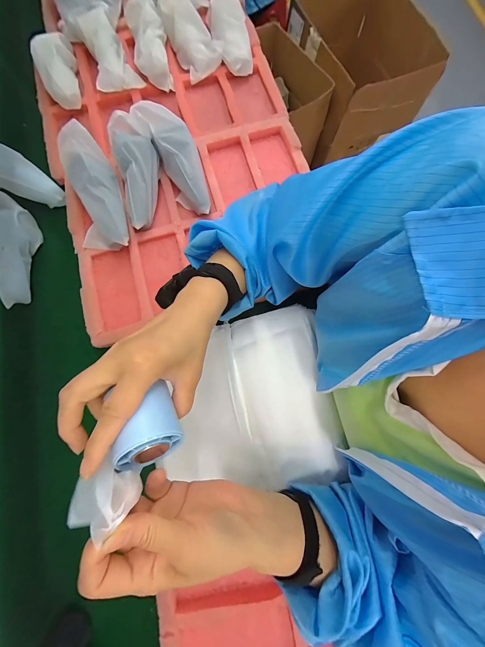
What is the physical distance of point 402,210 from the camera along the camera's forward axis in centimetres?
18.5

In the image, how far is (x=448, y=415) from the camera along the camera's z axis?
0.204 meters

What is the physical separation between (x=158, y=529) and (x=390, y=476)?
0.187 meters

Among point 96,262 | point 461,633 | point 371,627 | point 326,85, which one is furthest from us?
point 326,85

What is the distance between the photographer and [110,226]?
40.0 cm

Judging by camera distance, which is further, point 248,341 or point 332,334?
point 248,341

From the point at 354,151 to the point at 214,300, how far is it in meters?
1.215

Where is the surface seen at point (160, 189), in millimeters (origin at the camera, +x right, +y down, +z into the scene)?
(-147, -240, 459)

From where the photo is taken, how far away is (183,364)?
0.221 m

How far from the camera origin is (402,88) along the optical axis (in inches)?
34.41

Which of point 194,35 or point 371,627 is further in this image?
point 194,35

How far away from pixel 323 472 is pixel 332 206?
32.5 centimetres

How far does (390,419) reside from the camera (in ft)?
0.802

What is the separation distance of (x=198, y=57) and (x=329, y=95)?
55.2cm

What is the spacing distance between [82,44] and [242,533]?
0.860 m

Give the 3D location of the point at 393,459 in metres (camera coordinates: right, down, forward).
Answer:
(0.136, 0.123, 0.231)

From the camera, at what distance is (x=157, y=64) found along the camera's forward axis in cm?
47.0

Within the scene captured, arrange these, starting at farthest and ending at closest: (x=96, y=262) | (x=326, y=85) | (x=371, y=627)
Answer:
(x=326, y=85), (x=96, y=262), (x=371, y=627)

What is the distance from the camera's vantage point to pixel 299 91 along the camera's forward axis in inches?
39.90

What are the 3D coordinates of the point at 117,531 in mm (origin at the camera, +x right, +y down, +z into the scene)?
(-80, 133, 163)

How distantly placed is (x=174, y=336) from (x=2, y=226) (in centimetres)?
43.0

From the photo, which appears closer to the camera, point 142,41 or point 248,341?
point 248,341

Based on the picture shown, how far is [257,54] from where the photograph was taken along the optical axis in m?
0.527
